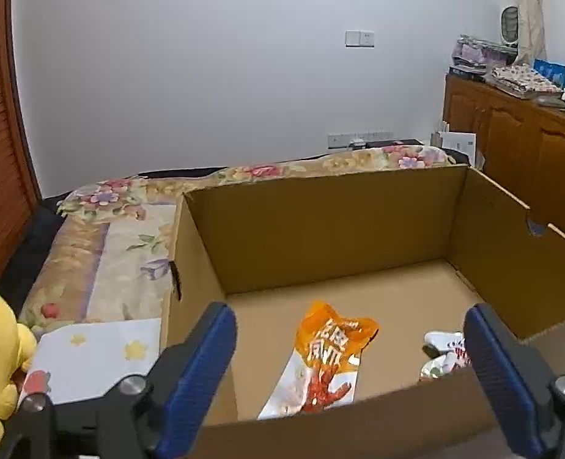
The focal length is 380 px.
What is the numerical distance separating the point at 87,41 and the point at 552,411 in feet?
6.94

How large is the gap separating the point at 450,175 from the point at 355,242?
12.6cm

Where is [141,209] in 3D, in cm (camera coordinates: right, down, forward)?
(-44.1, -5.7, 111.1)

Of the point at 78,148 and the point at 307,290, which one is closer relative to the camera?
the point at 307,290

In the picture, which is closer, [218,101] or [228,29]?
[228,29]

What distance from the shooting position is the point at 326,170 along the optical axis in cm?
127.7

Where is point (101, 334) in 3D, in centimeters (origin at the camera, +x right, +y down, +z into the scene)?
(-19.1, 10.9, 34.9)

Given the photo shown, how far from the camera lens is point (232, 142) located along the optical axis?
6.686ft

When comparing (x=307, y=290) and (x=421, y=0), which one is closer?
(x=307, y=290)

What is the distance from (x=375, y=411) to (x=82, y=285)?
0.76 m

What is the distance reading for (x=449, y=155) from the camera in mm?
1332

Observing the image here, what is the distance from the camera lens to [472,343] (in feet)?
0.31

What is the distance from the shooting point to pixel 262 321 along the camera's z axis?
0.36m

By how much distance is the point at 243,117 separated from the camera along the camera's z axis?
1972 millimetres

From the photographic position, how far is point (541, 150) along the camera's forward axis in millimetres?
1358

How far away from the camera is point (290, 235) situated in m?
0.37

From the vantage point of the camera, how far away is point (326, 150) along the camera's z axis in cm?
216.3

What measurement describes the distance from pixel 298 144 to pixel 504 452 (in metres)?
2.01

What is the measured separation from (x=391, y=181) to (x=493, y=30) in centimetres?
226.8

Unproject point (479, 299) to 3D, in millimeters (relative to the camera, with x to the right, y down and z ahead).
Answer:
(209, 78, 359)

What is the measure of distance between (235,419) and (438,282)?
264 mm

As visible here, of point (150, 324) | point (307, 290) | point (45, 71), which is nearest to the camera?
point (150, 324)

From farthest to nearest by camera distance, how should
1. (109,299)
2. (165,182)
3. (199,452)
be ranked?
(165,182) > (109,299) > (199,452)
